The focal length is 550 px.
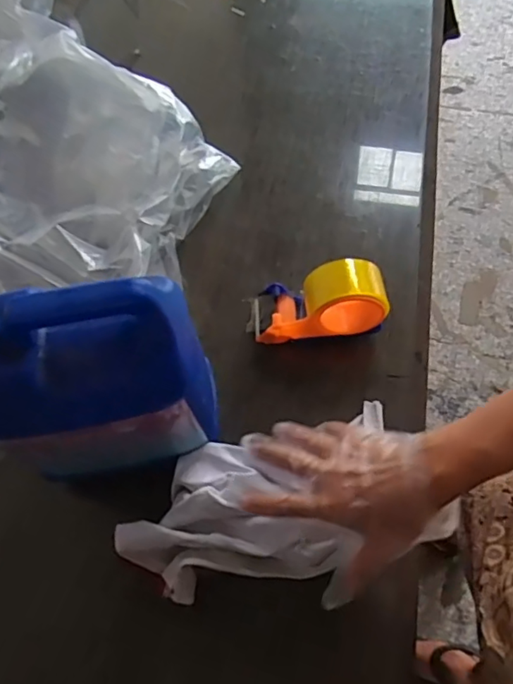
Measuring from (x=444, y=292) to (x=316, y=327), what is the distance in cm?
107.4

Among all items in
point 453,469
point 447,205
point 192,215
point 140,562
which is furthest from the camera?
point 447,205

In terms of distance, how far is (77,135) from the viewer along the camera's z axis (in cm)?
80.3

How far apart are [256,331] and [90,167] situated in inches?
13.65

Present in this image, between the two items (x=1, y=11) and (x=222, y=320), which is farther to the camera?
(x=1, y=11)

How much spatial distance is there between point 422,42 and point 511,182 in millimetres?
1023

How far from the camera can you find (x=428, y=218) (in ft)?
2.454

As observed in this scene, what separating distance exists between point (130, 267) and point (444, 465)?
43.6 cm

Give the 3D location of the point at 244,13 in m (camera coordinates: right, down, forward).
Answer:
(-0.019, -0.592, 0.956)

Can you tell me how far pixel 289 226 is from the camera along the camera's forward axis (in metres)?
0.741

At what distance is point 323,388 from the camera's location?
2.168 feet

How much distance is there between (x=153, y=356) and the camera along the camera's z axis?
0.429 meters

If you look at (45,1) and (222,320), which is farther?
(45,1)

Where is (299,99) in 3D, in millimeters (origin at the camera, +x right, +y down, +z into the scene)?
(71, -388, 847)

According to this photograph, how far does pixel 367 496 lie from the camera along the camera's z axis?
444 millimetres

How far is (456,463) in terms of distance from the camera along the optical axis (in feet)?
1.366

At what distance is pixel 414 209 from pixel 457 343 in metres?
0.843

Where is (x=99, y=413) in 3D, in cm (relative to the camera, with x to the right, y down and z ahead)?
(-11.9, 5.4, 44.7)

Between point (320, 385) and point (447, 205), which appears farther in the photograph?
point (447, 205)

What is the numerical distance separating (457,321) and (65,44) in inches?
46.68

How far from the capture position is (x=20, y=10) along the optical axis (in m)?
0.907

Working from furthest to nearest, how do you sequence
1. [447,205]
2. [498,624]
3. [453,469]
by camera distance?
1. [447,205]
2. [498,624]
3. [453,469]

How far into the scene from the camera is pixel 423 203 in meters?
0.757
